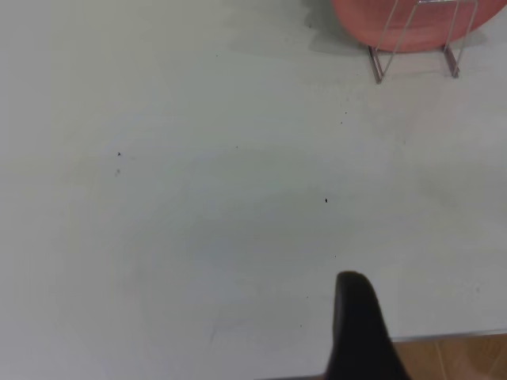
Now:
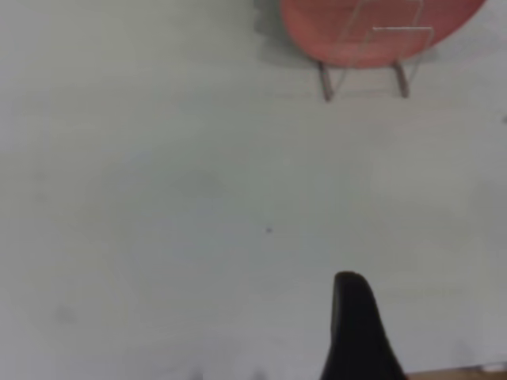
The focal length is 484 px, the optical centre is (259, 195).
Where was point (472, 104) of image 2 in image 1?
out of view
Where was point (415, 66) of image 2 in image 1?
[463, 49]
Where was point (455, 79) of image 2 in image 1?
[504, 59]
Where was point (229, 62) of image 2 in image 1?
[283, 53]
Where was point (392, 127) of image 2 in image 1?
[443, 103]
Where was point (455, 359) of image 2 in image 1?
out of view
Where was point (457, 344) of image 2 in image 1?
out of view
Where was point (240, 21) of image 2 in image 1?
[292, 18]
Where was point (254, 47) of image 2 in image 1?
[306, 40]
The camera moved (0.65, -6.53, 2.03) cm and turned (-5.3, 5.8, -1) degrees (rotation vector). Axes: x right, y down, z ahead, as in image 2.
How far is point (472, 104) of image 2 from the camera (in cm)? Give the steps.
Same point in image 1: out of view, so can't triangulate
Depth by eye ≈ 46.9 cm
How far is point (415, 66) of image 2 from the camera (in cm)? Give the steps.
Same point in image 1: (463, 49)
Lens distortion: small
With the camera's turn undone = (463, 49) rotated by (5.3, -5.8, 1) degrees = (416, 8)
Disparity in y = 8 - 66 = -58 px
Pixels from centre = 8 - 195 = -187 px
Depth = (focal length × move down - pixels from centre × move ahead) / disparity = (484 × (-6.53) - (-187) × 2.03) / (-58) = (-3160.52 - (-379.61)) / (-58) = -2780.91 / (-58) = 47.9 cm
